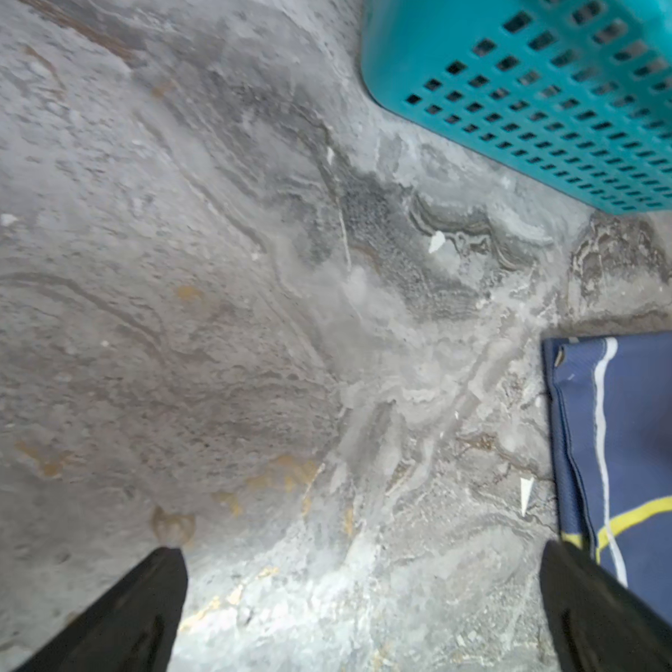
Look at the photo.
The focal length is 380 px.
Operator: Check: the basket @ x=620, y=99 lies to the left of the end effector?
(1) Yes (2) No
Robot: 2
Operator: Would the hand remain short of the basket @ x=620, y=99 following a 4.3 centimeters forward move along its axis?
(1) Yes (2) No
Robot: 1
